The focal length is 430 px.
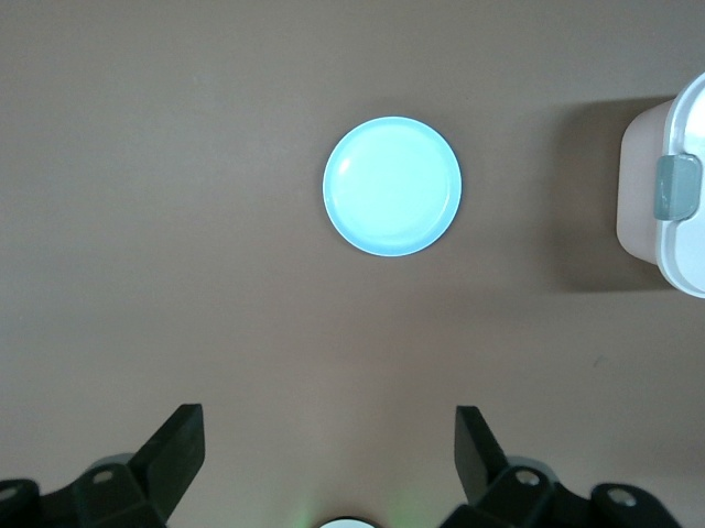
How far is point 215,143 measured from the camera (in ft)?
1.940

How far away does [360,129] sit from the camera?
0.562m

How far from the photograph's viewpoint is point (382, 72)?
56.2cm

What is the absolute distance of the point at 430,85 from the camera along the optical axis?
562 millimetres

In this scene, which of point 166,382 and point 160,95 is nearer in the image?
point 160,95

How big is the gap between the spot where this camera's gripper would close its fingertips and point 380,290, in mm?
459

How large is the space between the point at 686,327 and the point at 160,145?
0.792m

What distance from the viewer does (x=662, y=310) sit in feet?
1.980

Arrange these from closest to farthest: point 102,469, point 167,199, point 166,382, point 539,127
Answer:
point 102,469, point 539,127, point 167,199, point 166,382

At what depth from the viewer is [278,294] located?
629 millimetres

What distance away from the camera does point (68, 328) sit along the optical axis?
65.8 centimetres

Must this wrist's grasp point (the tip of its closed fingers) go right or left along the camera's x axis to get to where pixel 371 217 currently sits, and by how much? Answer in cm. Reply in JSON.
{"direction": "right", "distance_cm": 3.2}

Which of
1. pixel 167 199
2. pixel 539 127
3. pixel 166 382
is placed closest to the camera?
pixel 539 127

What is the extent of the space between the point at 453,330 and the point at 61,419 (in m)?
0.646

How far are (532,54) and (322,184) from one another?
1.056 feet

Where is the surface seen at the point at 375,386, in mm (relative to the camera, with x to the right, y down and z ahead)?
(29, 180, 650)

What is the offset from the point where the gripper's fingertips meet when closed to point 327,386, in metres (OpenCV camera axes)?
(-0.033, 0.119, 0.490)

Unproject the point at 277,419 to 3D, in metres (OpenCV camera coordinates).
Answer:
(-0.124, 0.237, 0.669)

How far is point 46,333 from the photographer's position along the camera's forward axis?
661mm

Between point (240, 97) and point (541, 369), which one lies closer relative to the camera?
point (240, 97)

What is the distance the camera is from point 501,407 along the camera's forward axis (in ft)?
2.118

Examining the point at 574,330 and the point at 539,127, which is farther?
the point at 574,330

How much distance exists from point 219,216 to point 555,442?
610 millimetres

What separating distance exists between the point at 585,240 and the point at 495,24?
31.2 cm

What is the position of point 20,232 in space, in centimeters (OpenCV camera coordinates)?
(-50.1, -5.4, 63.1)

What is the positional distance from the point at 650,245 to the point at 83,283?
0.768m

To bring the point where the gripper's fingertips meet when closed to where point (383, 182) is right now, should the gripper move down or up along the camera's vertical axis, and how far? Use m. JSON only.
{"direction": "up", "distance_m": 0.181}
